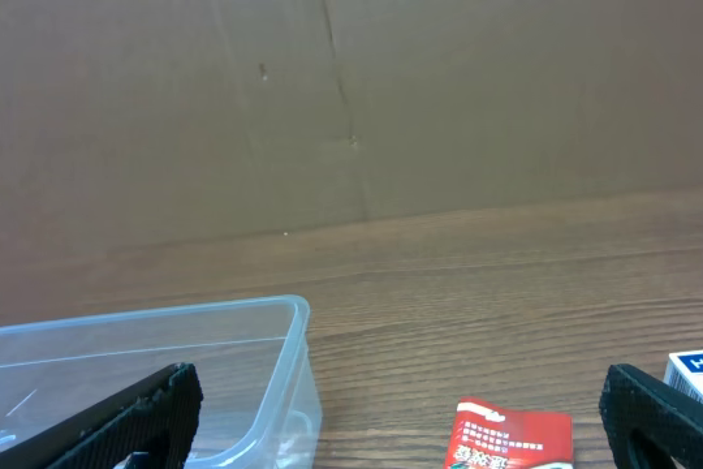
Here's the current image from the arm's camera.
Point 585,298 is 0.000 meters above the table.
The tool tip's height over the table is 0.189 meters.
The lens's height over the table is 0.261 meters.
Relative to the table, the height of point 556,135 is 0.095 meters.
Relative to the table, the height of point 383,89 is 0.187 meters.
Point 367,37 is 0.252 meters above the table.
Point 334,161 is 0.101 meters above the table.
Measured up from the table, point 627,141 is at 0.073 meters.
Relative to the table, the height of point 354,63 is 0.225 meters.
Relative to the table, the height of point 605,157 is 0.054 meters.
